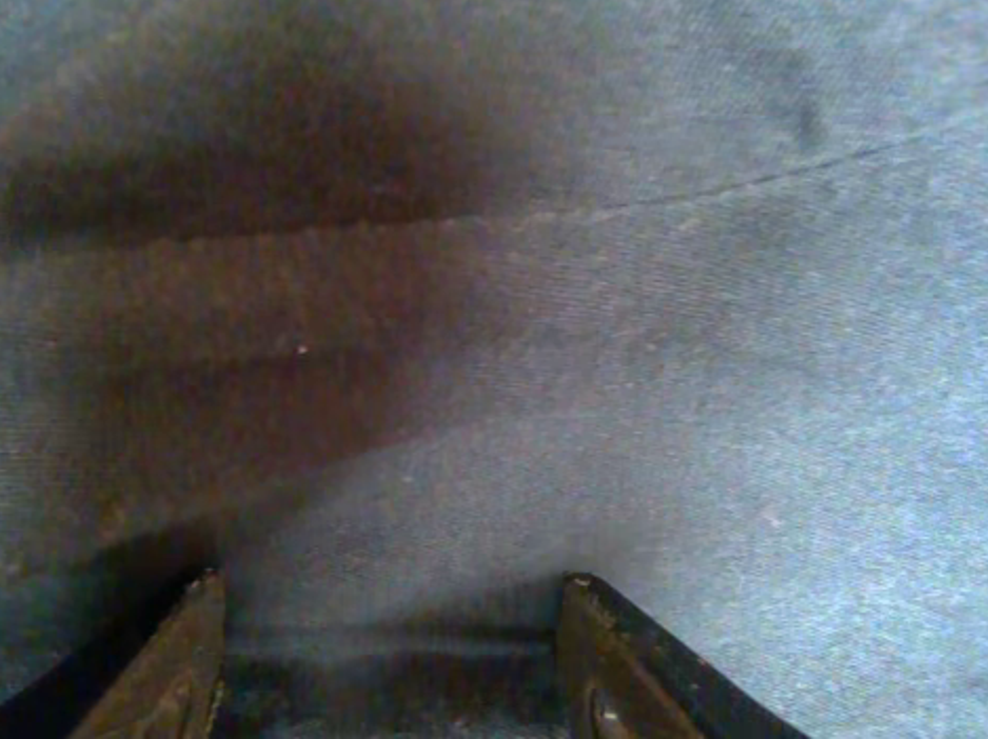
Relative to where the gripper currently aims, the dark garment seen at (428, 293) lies 0.01 meters to the right and 0.04 meters up.
